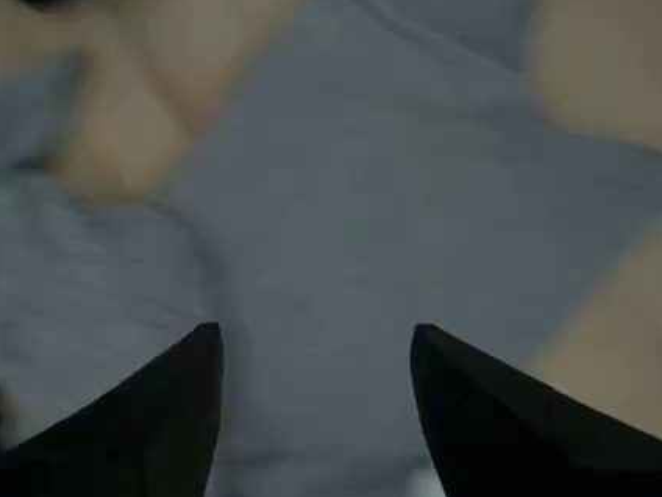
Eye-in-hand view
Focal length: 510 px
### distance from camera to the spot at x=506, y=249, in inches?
It's roughly 9.7 in from the lens.

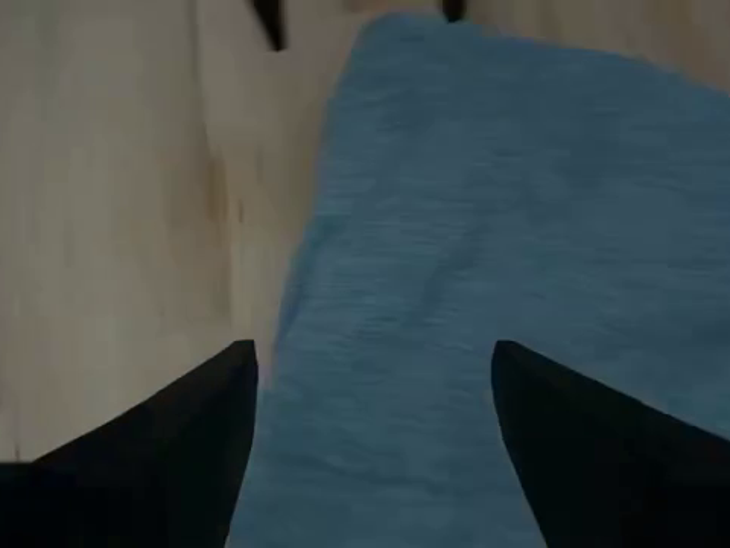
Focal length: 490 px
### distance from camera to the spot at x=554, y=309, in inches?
It's roughly 8.0 in from the lens.

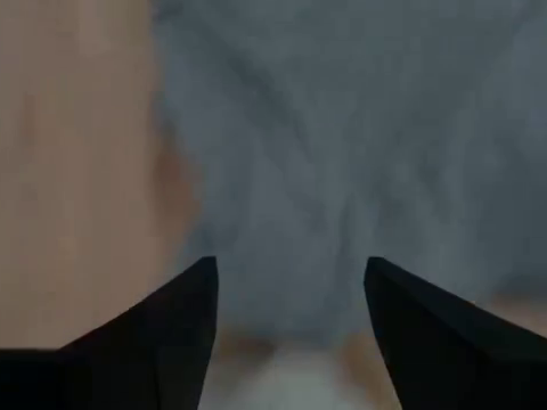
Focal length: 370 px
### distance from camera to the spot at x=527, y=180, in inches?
It's roughly 7.2 in from the lens.

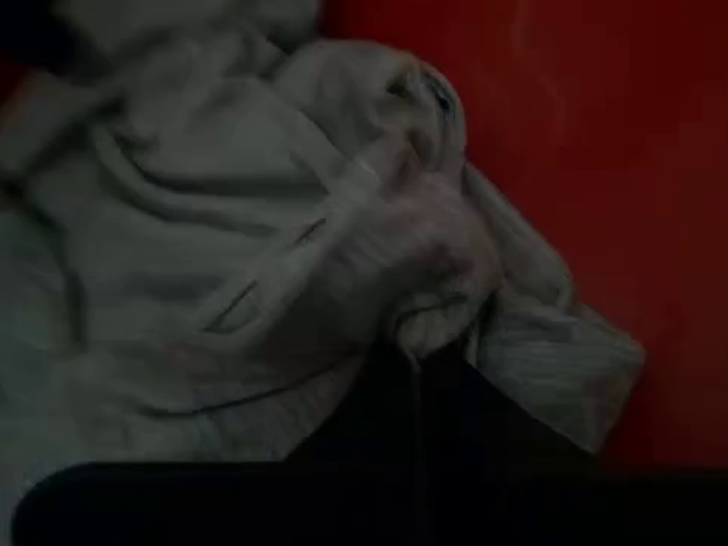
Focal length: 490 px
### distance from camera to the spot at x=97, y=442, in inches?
It's roughly 4.5 in from the lens.

